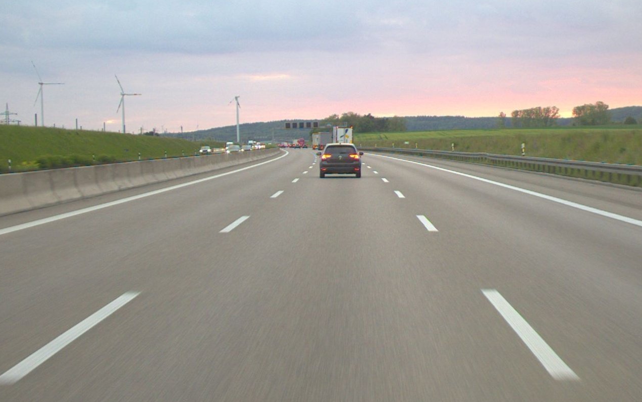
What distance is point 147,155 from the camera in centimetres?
5607

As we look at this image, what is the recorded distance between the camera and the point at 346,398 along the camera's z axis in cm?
1003

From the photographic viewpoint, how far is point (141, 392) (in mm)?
10305

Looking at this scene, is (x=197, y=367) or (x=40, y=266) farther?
(x=40, y=266)

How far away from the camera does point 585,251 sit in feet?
74.7

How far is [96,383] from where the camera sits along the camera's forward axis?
1074 cm

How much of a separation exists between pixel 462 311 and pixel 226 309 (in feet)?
6.77

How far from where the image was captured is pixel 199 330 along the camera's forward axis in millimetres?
13500

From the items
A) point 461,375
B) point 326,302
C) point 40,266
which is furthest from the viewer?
point 40,266

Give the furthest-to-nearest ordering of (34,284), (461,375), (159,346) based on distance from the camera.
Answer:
(34,284), (159,346), (461,375)

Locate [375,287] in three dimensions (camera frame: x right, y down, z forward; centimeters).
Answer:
(54, 85, 1708)

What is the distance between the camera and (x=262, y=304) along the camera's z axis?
1563 centimetres

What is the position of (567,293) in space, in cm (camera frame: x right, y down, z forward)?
(237, 88, 1658)

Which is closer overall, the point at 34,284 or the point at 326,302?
the point at 326,302

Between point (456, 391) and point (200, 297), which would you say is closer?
point (456, 391)

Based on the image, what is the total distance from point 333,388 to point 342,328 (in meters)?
3.15

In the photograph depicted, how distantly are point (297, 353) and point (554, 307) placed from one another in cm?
375

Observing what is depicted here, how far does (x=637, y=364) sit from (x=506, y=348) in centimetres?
115

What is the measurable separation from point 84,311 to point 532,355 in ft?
15.2

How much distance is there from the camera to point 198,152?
7387 centimetres

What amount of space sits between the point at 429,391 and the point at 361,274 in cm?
843

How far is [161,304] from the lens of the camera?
15.6 m

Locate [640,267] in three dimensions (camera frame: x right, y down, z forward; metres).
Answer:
(3.63, 0.76, 19.56)
